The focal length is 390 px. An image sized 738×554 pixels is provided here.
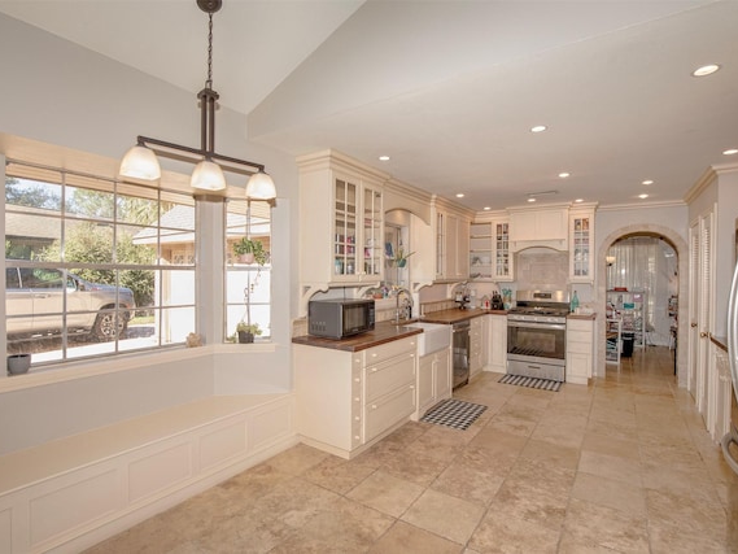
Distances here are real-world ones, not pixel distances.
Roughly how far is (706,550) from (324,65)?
148 inches

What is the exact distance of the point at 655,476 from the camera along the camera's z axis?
3.06m

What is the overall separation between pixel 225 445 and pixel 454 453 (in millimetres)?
1917

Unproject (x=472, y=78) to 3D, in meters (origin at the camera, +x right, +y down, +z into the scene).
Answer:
(0.56, -1.07, 2.09)

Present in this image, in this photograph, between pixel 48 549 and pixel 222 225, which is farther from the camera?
pixel 222 225

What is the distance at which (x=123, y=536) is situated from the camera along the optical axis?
225 centimetres

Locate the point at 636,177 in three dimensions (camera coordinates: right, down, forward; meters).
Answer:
(2.88, -1.08, 4.25)

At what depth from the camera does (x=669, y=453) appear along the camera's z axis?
3453 millimetres

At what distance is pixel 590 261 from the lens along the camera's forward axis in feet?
19.5

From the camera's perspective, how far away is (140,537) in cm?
224

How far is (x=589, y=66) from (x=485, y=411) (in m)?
3.55

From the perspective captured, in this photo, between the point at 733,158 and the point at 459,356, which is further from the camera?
the point at 459,356

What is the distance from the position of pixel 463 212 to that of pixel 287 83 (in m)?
4.05

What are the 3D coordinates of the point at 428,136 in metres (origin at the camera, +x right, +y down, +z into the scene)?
(0.46, -1.08, 2.99)

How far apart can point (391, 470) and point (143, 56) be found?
11.3ft

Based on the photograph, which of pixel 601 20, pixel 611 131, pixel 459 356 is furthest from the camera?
pixel 459 356

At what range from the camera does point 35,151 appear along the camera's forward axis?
222cm

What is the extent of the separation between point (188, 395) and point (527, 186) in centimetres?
427

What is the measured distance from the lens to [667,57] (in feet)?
6.25

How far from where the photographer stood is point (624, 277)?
8.27 m

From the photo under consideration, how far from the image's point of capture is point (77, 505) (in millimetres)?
2112

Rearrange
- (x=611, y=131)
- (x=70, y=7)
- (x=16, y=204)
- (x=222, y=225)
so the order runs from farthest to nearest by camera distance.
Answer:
(x=222, y=225) → (x=611, y=131) → (x=16, y=204) → (x=70, y=7)
